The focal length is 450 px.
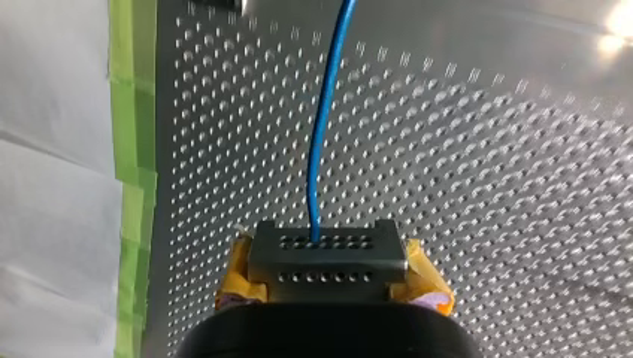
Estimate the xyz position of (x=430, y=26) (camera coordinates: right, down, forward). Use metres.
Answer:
(0.093, -0.138, 0.374)

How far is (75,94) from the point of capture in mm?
486

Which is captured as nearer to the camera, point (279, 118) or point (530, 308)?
point (279, 118)

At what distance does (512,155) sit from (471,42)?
0.356 ft

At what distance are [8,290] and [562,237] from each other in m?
0.771

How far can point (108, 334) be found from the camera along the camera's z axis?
0.665 m

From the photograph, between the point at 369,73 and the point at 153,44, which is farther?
the point at 153,44

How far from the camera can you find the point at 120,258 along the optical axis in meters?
0.583

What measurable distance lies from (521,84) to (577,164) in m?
0.090

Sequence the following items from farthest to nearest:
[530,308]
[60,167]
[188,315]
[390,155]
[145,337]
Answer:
[145,337] > [188,315] > [60,167] > [530,308] > [390,155]

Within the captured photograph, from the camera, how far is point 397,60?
393 millimetres

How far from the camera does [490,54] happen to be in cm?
37.3

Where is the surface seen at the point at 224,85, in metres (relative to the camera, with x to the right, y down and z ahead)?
(-0.092, -0.104, 0.440)

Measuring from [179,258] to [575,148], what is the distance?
44.5 centimetres

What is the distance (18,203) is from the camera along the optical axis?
0.599 metres

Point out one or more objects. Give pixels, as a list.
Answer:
- thin blue cable (314, 208)

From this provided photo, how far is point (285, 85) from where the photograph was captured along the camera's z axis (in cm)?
42.7

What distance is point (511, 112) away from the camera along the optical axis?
15.37 inches
